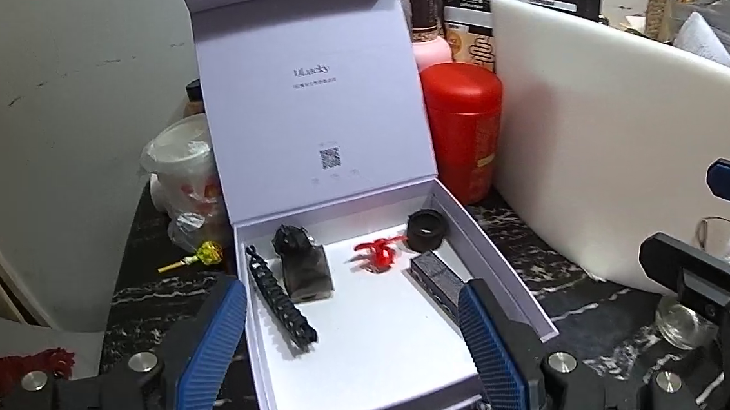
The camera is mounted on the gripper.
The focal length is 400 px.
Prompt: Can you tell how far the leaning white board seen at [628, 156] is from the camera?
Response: approximately 11.4 inches

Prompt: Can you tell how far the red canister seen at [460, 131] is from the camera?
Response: approximately 16.1 inches

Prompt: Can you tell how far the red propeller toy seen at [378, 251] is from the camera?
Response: approximately 15.4 inches

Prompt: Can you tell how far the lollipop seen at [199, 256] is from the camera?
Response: approximately 16.1 inches

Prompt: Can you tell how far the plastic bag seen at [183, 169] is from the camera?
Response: approximately 14.7 inches

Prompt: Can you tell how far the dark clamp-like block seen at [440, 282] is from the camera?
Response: approximately 13.8 inches

